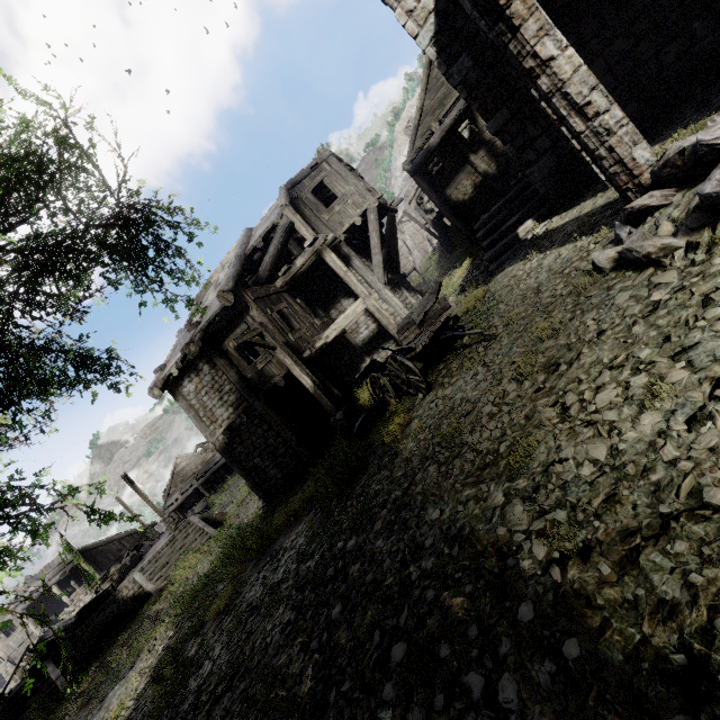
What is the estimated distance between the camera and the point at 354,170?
724 inches

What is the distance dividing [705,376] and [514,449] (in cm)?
174

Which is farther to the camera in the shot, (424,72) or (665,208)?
(424,72)

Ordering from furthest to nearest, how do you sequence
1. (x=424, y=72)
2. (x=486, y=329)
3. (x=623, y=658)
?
(x=424, y=72) → (x=486, y=329) → (x=623, y=658)

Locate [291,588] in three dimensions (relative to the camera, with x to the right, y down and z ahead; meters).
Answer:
(-1.14, 3.84, 6.04)

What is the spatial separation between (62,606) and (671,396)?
147 ft

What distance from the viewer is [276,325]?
40.5 feet

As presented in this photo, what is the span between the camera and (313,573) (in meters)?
5.48

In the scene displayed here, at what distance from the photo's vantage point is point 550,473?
3332mm

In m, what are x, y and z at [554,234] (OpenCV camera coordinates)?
(4.74, -3.06, 8.79)

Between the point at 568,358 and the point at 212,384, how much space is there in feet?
38.9

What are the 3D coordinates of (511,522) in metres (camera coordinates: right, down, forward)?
(1.38, 1.48, 3.28)

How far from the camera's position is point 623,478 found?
8.92 ft

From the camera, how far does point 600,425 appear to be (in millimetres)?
3211

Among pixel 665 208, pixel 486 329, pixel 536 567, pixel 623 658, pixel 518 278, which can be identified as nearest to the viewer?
pixel 623 658

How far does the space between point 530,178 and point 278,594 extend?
37.6 ft

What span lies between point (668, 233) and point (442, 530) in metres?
4.45

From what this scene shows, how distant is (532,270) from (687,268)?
14.4 feet

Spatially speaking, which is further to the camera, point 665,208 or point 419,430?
point 419,430

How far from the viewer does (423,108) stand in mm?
19828

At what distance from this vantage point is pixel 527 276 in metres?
8.14

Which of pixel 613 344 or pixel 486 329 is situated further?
pixel 486 329

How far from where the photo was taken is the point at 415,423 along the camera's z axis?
667cm
